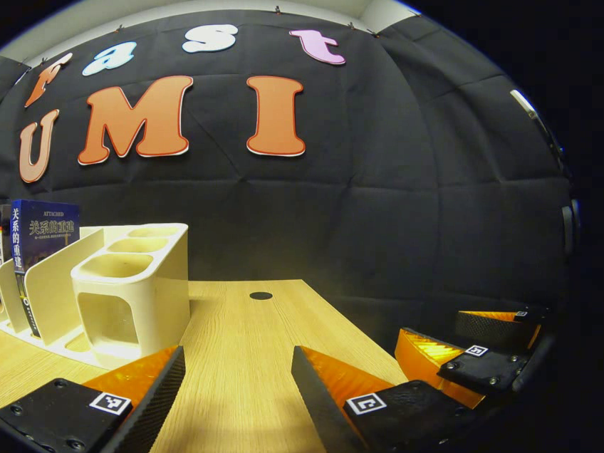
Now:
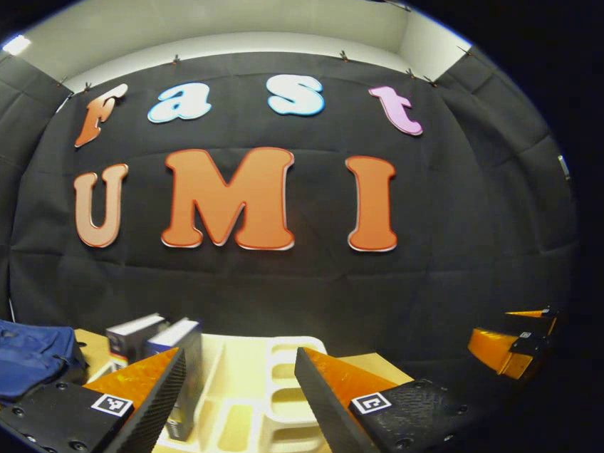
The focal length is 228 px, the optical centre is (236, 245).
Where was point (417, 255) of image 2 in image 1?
[334, 166]
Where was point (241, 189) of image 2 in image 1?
[144, 109]
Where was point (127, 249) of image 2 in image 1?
[53, 176]
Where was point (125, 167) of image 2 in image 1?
[56, 111]
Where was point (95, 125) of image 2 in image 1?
[42, 87]
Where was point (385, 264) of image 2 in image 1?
[293, 171]
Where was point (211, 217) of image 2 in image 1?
[117, 135]
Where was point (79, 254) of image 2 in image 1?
[20, 193]
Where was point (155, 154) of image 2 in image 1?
[82, 98]
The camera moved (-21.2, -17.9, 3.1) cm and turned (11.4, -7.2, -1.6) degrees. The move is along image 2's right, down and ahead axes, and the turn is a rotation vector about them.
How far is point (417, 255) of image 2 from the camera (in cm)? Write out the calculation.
Same point in image 1: (334, 166)
Lens distortion: too large to triangulate
Estimated depth ~ 55.2 cm
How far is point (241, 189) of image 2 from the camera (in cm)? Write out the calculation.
Same point in image 1: (144, 109)
Lens distortion: too large to triangulate
Estimated depth ~ 63.6 cm
